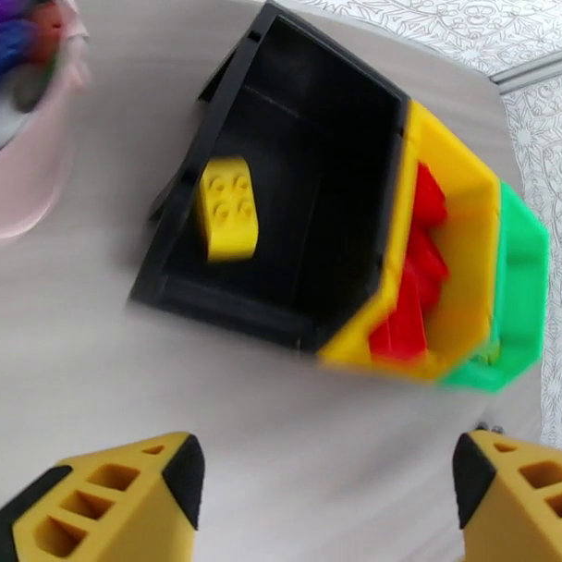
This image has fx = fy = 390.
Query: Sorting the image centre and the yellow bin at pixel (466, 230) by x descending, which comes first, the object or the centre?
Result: the object
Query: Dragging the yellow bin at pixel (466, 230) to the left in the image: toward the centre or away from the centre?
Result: toward the centre
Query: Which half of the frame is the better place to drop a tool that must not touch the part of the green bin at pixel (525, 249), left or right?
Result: left
